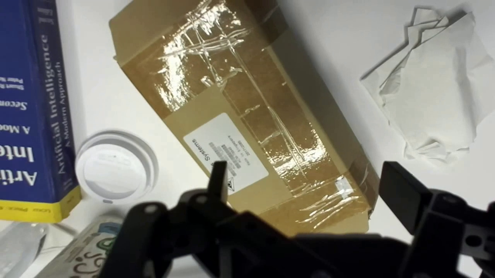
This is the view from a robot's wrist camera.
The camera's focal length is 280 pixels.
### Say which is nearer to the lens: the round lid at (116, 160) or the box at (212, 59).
Comparing how far the round lid at (116, 160) and the box at (212, 59) are from the camera, the nearer is the box.

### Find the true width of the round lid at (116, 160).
A gripper closing on the round lid at (116, 160) needs an opening of about 8.5 cm.

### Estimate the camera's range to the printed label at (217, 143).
The camera is separated from the printed label at (217, 143) by 25.8 cm.

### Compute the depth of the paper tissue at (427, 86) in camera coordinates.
Seen from the camera, the paper tissue at (427, 86) lies at a depth of 29.4 cm.

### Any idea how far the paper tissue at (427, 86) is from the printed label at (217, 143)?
In the real scene, the paper tissue at (427, 86) and the printed label at (217, 143) are separated by 22.4 cm, point to point.

